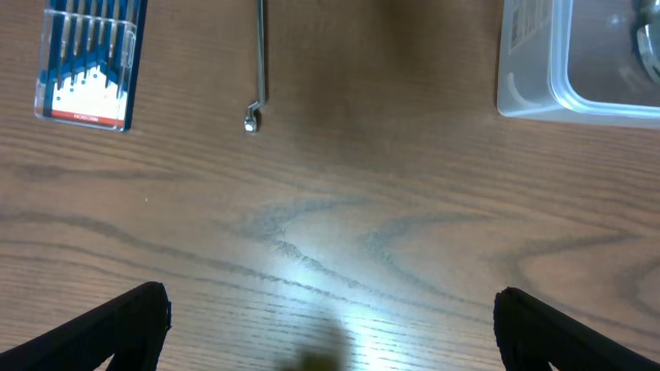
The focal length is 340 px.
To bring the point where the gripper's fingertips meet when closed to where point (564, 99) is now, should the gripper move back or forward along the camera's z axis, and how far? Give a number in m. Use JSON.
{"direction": "forward", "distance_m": 0.076}

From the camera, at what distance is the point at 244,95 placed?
0.272m

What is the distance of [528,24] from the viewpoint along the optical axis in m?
0.207

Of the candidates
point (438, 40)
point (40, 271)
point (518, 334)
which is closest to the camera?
point (518, 334)

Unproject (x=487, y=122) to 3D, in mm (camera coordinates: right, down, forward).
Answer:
(123, -51, 267)

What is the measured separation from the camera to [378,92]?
10.57 inches

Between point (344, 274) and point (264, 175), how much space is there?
105 mm

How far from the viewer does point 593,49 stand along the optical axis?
0.855ft

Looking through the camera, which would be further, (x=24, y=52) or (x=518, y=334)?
(x=24, y=52)

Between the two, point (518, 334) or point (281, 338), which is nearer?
point (518, 334)

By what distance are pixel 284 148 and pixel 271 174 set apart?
0.023 m

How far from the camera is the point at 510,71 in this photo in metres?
0.236

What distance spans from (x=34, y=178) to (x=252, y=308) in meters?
0.216

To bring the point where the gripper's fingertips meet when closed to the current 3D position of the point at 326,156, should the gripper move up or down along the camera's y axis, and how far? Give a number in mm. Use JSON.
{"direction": "up", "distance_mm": 58}

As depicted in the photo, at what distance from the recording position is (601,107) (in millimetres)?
168

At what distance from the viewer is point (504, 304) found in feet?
0.297

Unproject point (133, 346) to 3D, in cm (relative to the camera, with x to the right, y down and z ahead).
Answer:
(-4.9, 4.0, 8.2)

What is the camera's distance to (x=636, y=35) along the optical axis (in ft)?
0.849

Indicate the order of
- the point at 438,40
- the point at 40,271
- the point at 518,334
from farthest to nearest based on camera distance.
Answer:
the point at 40,271
the point at 438,40
the point at 518,334

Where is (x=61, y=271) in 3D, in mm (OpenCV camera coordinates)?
(-234, 74, 286)

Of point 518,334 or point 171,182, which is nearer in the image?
point 518,334

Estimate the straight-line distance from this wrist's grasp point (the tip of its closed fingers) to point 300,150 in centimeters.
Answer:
19.0

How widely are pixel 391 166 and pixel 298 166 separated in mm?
75

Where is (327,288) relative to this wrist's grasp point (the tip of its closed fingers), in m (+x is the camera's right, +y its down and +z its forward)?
(-0.004, 0.051, 0.182)

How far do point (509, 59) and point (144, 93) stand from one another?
286mm

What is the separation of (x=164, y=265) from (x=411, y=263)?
0.681 feet

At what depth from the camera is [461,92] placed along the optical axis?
266 millimetres
